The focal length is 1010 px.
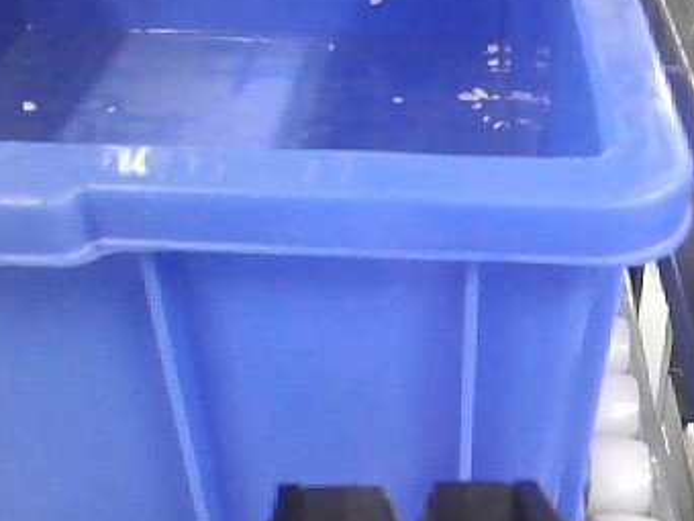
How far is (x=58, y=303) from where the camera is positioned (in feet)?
0.738

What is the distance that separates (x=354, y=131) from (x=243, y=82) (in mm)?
90

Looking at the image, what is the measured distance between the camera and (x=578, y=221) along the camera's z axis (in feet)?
0.611

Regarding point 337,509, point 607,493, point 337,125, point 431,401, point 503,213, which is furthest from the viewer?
point 337,125

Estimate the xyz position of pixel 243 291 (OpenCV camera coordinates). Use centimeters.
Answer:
(-2.2, 0.7, 21.8)

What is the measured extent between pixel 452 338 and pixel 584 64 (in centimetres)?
7.0

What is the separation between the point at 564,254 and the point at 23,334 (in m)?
0.124

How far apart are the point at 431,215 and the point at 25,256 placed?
77 mm

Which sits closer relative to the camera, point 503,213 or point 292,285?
point 503,213

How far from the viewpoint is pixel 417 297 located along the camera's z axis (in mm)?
212

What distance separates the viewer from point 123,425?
0.253 m

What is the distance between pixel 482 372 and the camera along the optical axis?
8.92 inches

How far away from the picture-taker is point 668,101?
213 mm

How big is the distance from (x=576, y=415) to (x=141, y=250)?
0.109m

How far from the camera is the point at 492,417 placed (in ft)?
0.772

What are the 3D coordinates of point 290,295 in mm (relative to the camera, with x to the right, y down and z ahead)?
(-12, 7, 217)

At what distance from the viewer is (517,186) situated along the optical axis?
0.623 ft

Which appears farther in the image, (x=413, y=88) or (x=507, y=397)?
(x=413, y=88)

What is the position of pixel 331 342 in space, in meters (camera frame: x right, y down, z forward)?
(-0.004, 0.018, 0.226)

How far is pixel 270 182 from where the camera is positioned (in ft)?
0.634

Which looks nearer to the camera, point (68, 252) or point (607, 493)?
point (68, 252)

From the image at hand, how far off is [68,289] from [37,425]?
5.3 centimetres

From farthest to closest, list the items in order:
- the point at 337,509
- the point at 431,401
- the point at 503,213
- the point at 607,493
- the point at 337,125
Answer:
the point at 337,125 → the point at 607,493 → the point at 431,401 → the point at 503,213 → the point at 337,509
